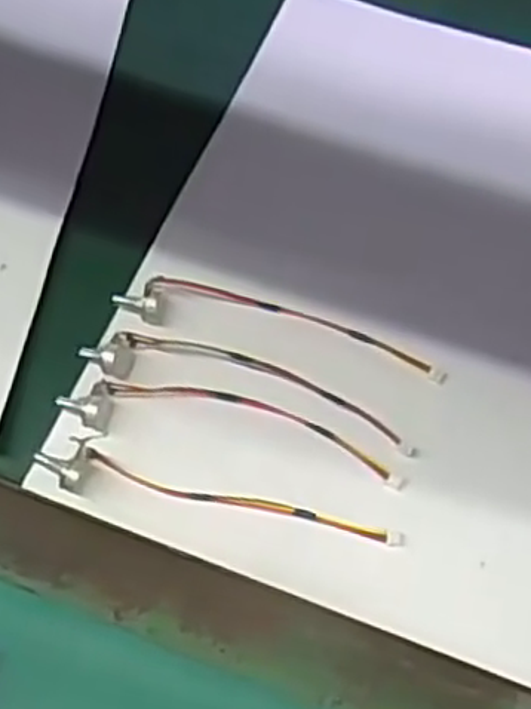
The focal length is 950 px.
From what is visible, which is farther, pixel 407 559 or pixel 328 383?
pixel 328 383

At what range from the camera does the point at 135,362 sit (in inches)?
19.01

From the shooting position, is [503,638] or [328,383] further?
[328,383]

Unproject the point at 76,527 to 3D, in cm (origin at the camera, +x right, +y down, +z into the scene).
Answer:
(-8.9, 8.1, 44.2)

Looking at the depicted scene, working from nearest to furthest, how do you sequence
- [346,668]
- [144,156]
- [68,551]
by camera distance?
1. [346,668]
2. [68,551]
3. [144,156]

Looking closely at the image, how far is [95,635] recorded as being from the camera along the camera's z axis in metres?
0.406

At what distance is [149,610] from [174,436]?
89 mm

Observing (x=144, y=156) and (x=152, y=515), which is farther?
(x=144, y=156)

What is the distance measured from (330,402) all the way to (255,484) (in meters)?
0.055

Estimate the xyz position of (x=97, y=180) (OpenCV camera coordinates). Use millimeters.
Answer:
(-95, -97, 550)

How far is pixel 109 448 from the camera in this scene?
463 mm

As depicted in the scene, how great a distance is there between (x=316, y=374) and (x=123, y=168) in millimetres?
175

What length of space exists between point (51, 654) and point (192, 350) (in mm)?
163

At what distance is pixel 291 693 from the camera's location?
15.17 inches

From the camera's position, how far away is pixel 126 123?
0.569 meters

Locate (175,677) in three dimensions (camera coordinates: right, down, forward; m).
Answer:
(-0.038, 0.136, 0.392)

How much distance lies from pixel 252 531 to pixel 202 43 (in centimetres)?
31.1

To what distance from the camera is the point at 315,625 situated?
0.404 m

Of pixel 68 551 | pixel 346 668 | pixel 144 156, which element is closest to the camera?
pixel 346 668

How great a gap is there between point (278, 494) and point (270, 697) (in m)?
0.095

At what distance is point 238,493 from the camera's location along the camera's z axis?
0.443 meters

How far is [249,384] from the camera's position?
18.53 inches

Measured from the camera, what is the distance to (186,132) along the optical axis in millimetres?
558
